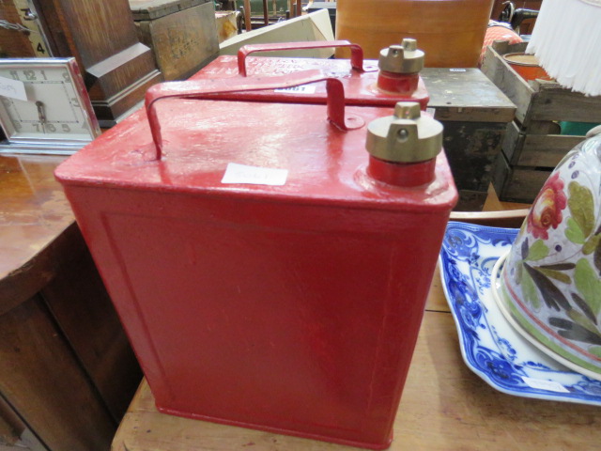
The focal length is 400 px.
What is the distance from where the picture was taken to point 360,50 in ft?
2.12

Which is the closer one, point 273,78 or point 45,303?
point 273,78

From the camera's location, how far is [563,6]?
56cm

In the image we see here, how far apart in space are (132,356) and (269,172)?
2.01 feet

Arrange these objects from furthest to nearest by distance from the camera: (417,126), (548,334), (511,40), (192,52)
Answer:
(511,40) → (192,52) → (548,334) → (417,126)

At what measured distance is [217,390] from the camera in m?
0.57

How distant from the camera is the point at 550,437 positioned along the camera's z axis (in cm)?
57

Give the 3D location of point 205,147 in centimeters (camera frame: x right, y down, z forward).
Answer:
(-10, -8, 43)

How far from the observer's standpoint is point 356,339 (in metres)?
0.46

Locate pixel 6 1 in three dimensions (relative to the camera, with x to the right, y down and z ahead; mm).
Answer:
(-473, -360, 649)

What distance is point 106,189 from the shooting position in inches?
14.9

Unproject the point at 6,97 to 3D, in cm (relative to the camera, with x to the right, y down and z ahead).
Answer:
(-50, -22, 69)

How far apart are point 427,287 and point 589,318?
0.30 meters

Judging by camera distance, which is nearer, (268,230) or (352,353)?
(268,230)

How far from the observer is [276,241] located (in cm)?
39

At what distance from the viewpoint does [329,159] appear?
401 millimetres

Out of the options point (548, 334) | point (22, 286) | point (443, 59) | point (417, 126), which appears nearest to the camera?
point (417, 126)

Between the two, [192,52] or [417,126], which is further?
[192,52]

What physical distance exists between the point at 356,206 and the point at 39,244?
17.0 inches

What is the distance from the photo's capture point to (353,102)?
55cm

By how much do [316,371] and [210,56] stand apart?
39.4 inches

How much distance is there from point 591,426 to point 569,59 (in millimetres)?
519

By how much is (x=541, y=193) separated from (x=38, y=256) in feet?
2.37
